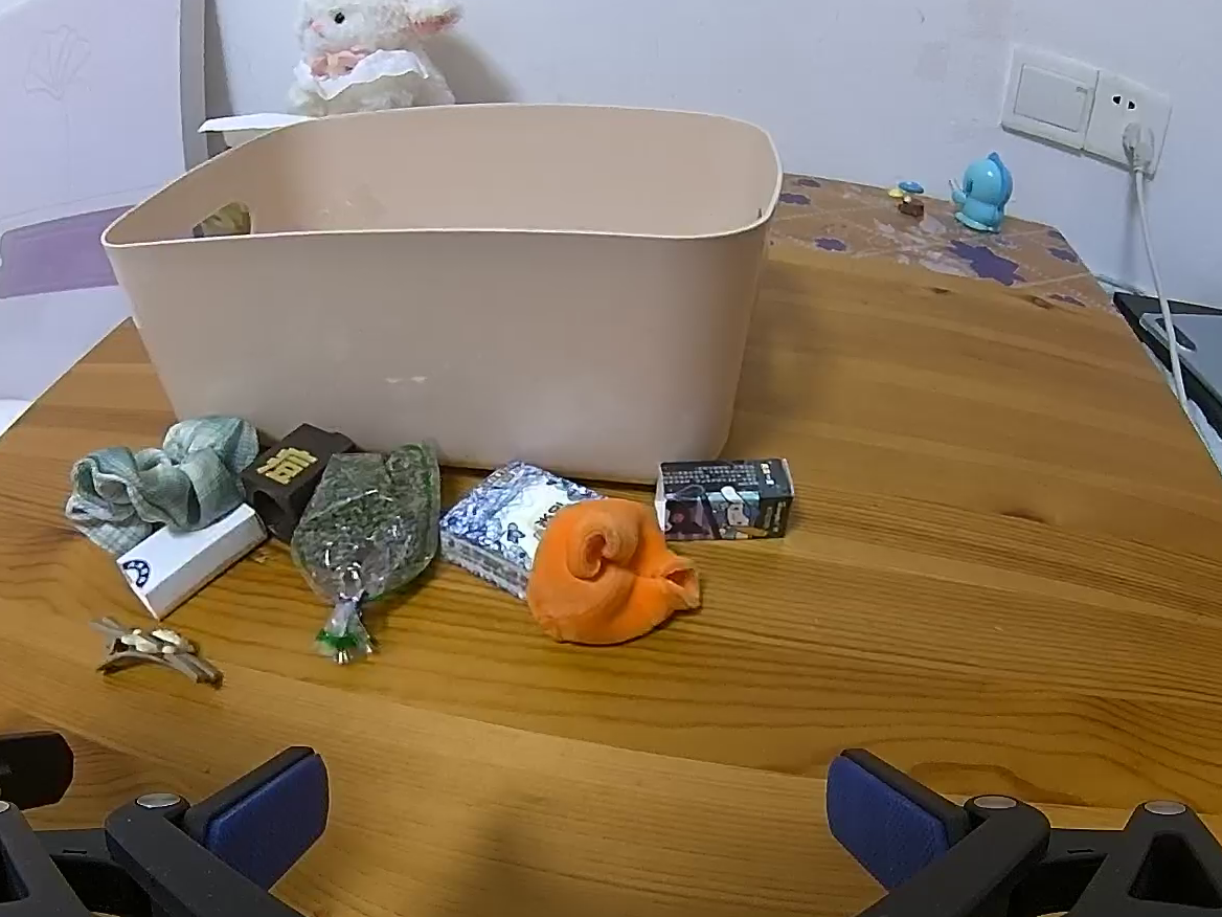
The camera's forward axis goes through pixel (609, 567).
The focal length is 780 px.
Prompt: Along the camera axes (x right, y down, z forward), how far is the blue figurine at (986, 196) from the camera in each direction? Give signed values in mm.
Response: [337, -324, 549]

